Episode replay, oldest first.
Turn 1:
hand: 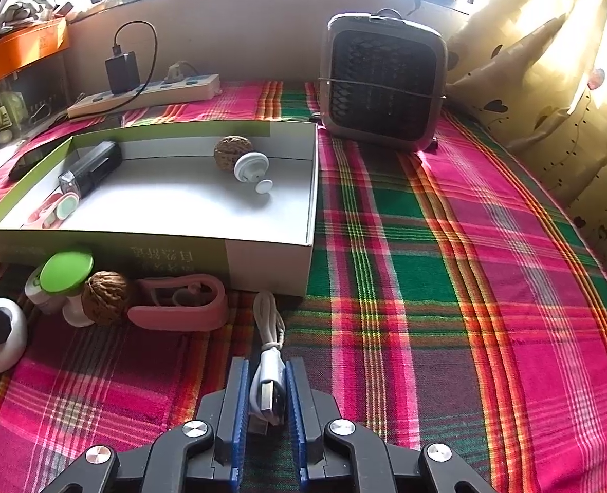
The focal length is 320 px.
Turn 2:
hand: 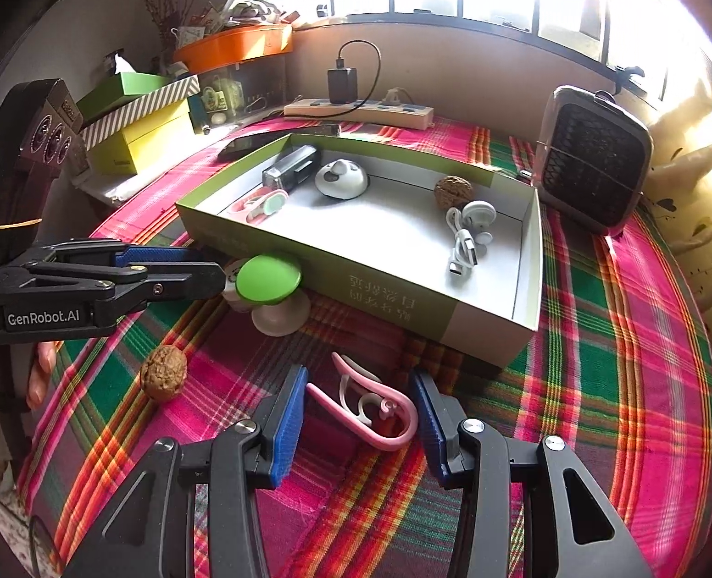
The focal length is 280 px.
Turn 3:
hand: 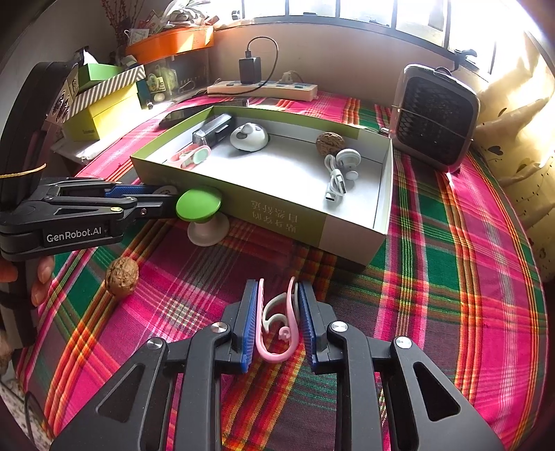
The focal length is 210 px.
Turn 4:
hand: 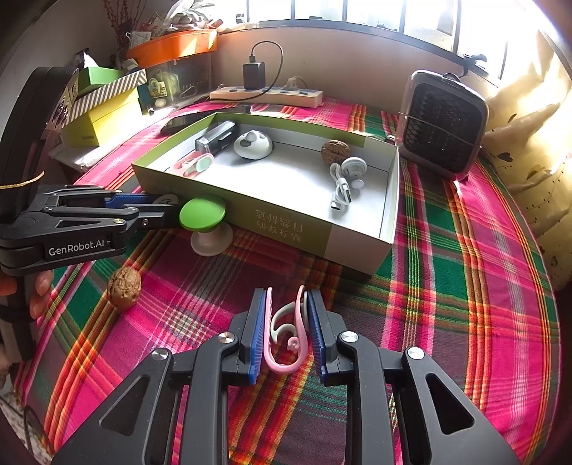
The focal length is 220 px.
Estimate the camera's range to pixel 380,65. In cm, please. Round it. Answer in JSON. {"estimate_cm": 36}
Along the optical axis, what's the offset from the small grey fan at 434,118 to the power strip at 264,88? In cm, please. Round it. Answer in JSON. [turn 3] {"estimate_cm": 20}
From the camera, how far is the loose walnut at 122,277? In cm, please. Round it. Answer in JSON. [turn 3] {"estimate_cm": 11}
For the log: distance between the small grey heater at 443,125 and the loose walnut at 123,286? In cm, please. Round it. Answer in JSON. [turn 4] {"estimate_cm": 34}
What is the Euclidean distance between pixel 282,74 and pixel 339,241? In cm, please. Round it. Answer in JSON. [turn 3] {"estimate_cm": 56}
